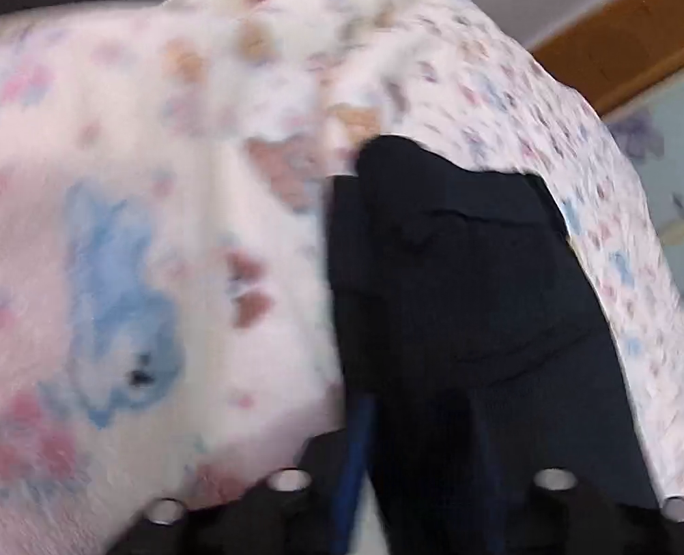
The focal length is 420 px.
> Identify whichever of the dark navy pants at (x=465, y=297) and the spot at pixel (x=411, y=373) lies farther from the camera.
the dark navy pants at (x=465, y=297)
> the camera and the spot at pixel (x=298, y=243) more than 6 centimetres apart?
yes
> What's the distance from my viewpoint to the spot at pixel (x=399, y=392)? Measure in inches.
5.0 inches
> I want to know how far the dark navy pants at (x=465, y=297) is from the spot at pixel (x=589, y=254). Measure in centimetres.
31.5 centimetres
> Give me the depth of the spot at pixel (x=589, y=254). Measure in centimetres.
38.4 centimetres
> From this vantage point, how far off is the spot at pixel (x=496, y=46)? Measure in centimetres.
43.8 centimetres
